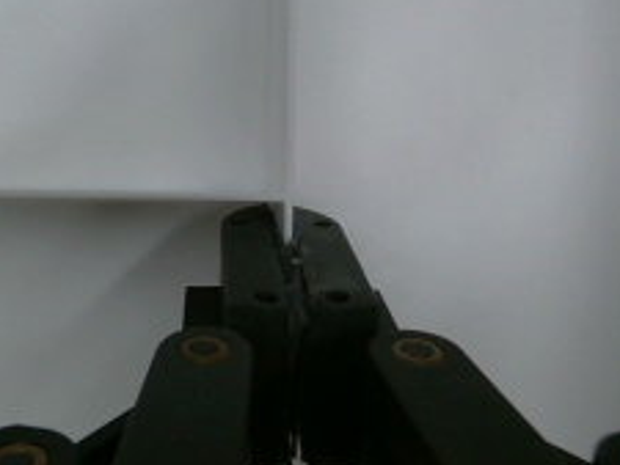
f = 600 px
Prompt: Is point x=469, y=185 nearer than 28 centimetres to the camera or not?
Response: yes

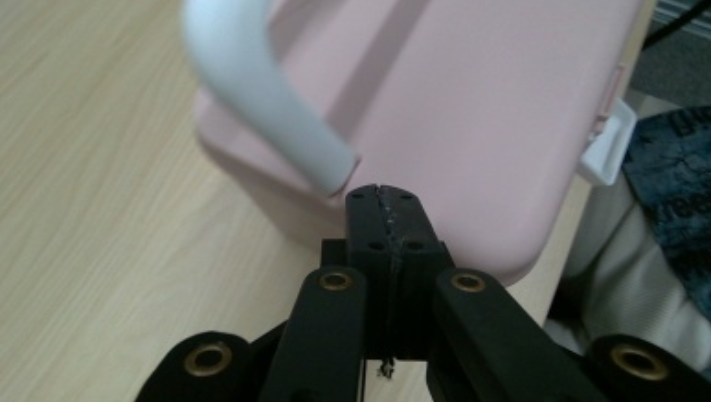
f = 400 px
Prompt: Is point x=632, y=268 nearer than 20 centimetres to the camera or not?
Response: no

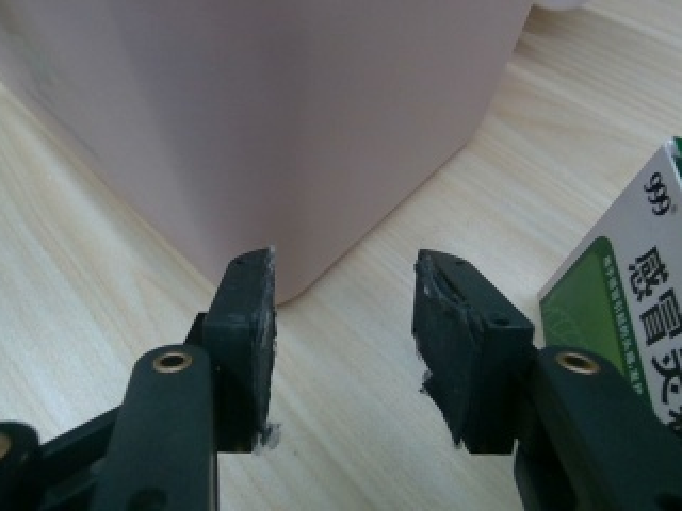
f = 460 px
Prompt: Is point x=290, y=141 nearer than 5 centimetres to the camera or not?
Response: no

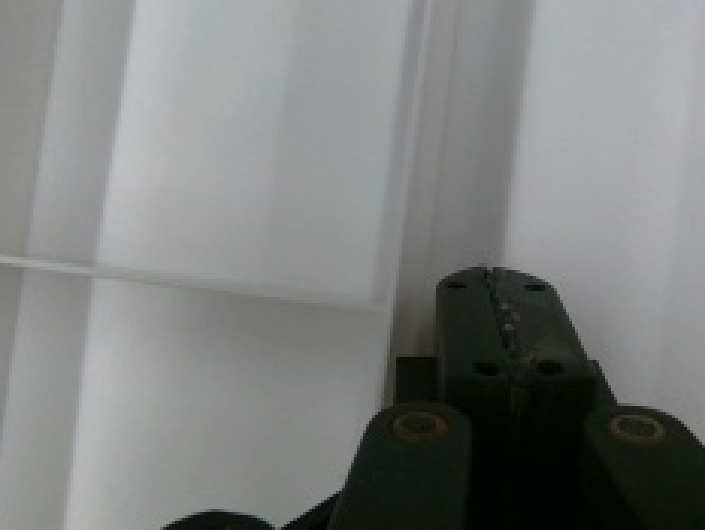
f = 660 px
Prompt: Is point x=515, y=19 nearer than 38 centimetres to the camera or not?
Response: yes

